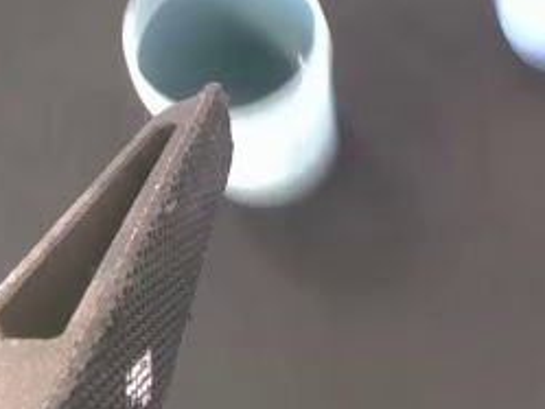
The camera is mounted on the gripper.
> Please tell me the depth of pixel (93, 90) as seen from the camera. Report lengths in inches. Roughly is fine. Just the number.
15
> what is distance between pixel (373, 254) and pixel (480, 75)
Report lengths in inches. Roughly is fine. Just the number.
4
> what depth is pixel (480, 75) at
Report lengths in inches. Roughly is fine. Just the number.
14
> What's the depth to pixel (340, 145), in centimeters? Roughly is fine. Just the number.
35
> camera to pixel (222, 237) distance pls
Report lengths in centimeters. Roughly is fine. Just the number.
35
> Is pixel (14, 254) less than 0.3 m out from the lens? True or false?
false
